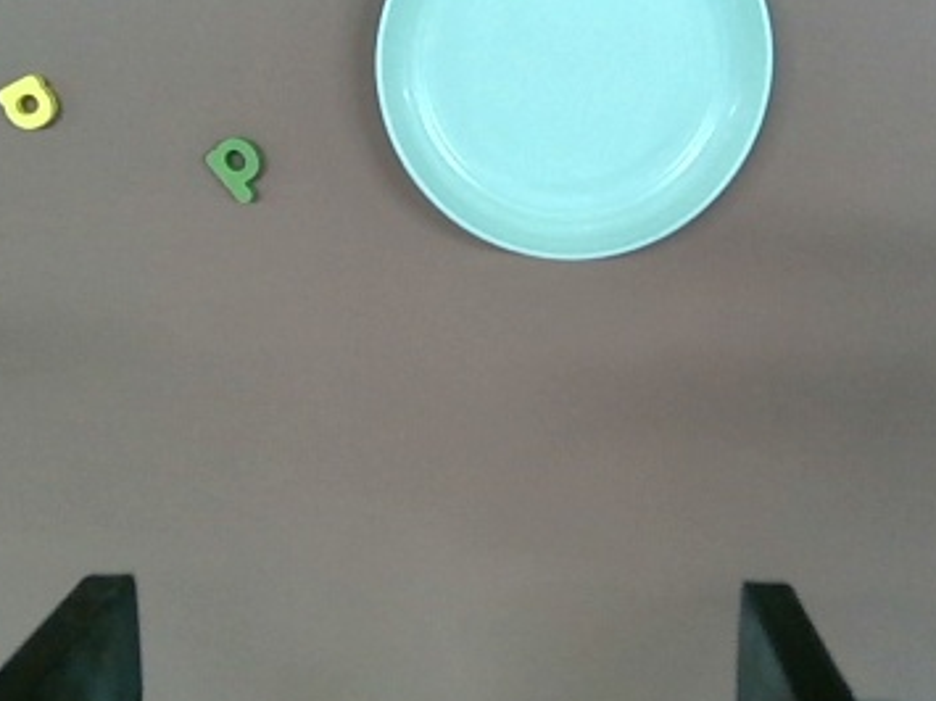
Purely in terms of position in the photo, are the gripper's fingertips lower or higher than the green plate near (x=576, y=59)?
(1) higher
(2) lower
(2)
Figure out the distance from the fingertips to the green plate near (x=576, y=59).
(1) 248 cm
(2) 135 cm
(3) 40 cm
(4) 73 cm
(3)
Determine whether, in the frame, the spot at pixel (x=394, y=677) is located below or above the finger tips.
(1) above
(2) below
(2)
